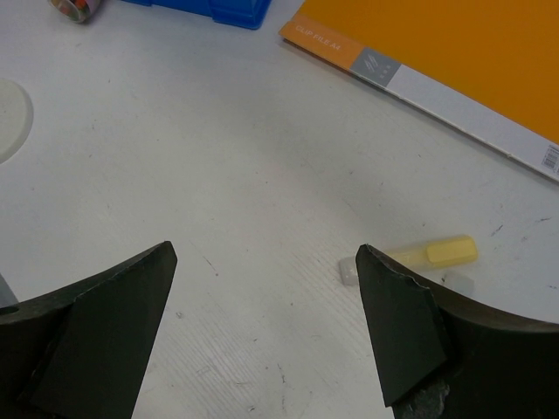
The yellow highlighter at (437, 253) lies to the gripper's right.
The yellow highlighter at (437, 253) lies ahead of the gripper tips, along the gripper axis, by 76 millimetres.
